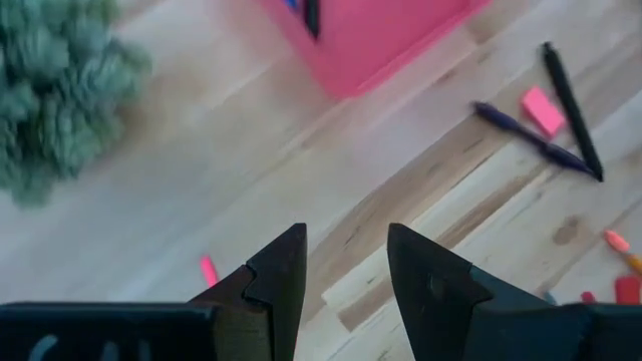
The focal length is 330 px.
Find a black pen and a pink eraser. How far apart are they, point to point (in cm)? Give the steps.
Black pen: pixel (552, 58), depth ~ 30.5 cm
Pink eraser: pixel (540, 108), depth ~ 30.3 cm
Difference across the image ~ 5.0 cm
Depth difference = 30.5 - 30.3 = 0.2 cm
Straight-line distance = sqrt(difference across the image**2 + depth difference**2) = sqrt(5.0**2 + 0.2**2) = 5.0 cm
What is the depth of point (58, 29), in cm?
14.6
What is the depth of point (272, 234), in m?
0.273
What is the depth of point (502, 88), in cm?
30.2
